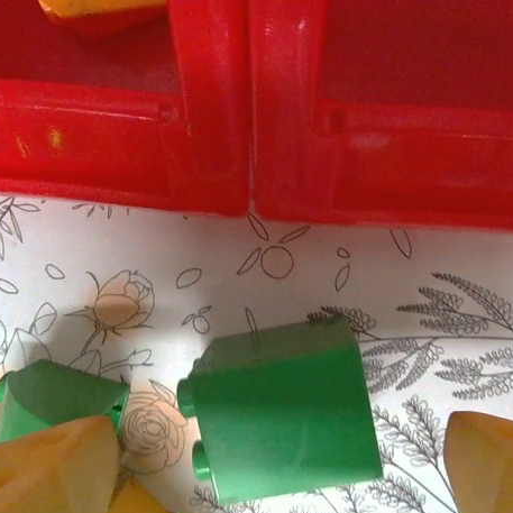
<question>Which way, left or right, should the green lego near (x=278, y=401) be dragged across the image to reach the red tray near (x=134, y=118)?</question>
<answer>left</answer>
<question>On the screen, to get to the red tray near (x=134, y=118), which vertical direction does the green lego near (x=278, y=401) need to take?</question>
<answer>up</answer>
